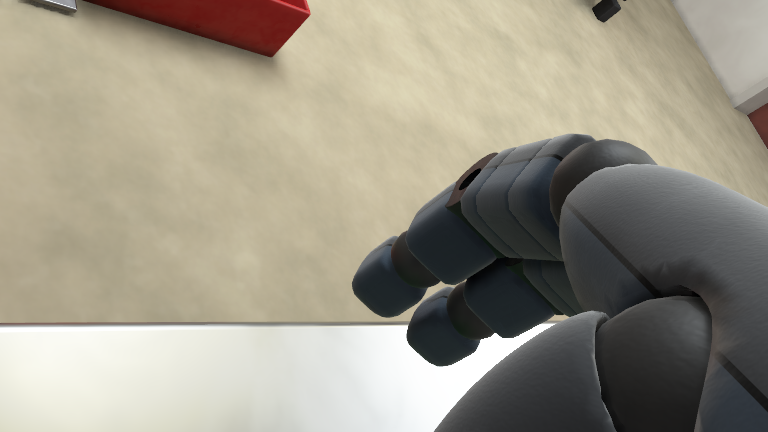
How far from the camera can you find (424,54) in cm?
254.4

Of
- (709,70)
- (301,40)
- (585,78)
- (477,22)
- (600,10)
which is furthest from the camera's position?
(709,70)

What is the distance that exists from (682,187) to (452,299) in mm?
90

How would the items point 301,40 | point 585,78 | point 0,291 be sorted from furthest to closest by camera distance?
point 585,78, point 301,40, point 0,291

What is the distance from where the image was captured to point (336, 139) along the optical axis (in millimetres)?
1951

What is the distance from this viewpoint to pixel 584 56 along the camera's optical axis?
3714 millimetres

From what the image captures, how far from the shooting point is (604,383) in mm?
71

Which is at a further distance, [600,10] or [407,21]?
[600,10]

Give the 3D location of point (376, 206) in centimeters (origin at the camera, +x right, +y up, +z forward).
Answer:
(-2.0, 2.5, 191.8)

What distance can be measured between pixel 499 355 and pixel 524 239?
25.1cm

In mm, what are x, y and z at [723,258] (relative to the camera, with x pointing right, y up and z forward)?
(34, -4, 73)

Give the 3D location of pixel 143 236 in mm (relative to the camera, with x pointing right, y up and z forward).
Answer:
(-457, -39, 1386)

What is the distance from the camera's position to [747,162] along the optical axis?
4873 mm

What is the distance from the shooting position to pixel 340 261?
1717 millimetres

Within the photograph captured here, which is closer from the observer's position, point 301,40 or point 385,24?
point 301,40

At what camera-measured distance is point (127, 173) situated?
143.6 cm

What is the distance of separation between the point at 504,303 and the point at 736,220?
0.09 meters

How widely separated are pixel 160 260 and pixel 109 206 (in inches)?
5.43

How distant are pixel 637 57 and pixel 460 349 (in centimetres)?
456.7

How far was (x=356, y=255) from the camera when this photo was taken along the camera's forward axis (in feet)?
5.79

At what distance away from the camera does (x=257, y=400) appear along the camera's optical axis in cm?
26.4

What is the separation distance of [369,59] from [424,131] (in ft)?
0.93
